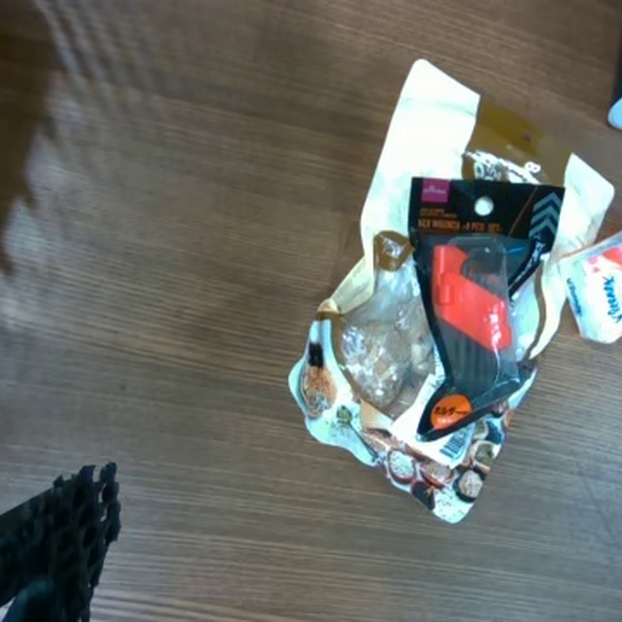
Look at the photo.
<question>wondering how long the crinkled snack bag at (382,368) is
Round it.</question>
<answer>21 centimeters</answer>
<question>Give the depth of the crinkled snack bag at (382,368) relative to the camera. Round it.</question>
<answer>29 centimeters</answer>
<question>What does the crinkled snack bag at (382,368) measure across? Round it.</question>
<answer>12 centimeters</answer>
